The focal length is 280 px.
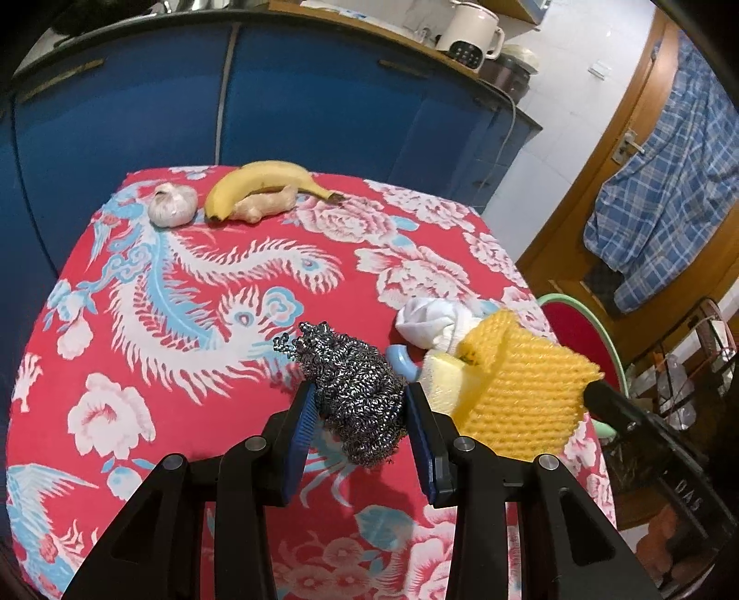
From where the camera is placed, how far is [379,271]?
0.892 feet

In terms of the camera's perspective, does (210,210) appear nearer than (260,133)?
Yes

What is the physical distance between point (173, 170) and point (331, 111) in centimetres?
33.5

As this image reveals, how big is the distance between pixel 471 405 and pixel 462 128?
87.8 centimetres

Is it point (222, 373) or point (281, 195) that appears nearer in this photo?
point (222, 373)

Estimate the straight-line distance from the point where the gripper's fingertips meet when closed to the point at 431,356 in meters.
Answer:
0.070

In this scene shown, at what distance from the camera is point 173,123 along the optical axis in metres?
0.300

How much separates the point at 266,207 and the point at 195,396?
0.197m

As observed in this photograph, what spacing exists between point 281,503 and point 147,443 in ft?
0.404

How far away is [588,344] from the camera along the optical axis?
40.8 centimetres

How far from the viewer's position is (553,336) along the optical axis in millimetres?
301

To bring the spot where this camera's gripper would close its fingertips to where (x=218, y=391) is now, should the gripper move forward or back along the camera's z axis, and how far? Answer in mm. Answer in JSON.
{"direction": "forward", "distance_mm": 29}

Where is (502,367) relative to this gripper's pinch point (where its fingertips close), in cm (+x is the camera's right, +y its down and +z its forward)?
(7.8, -0.6, 1.3)

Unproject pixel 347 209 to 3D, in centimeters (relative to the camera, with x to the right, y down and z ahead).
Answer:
(-1.9, -12.8, 32.7)

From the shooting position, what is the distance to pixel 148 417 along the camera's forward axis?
0.131 meters

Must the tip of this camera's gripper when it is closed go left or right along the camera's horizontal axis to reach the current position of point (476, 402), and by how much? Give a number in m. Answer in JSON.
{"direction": "right", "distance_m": 0.064}

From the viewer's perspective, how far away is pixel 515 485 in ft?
0.201

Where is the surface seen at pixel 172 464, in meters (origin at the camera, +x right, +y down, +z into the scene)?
(-0.056, 0.044, 0.062)

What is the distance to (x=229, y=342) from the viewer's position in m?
0.182

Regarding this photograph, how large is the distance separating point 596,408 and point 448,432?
4.55 inches

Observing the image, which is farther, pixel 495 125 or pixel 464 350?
pixel 495 125

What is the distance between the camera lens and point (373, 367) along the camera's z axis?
11.8cm

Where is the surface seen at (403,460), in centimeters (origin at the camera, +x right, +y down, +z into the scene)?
(2.6, 9.4, 16.6)

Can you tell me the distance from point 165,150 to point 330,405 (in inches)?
19.50

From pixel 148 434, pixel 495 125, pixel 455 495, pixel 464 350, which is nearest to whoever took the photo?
pixel 455 495

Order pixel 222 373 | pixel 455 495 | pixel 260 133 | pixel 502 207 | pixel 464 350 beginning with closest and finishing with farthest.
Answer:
pixel 455 495 → pixel 222 373 → pixel 464 350 → pixel 260 133 → pixel 502 207

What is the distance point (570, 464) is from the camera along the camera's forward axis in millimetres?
193
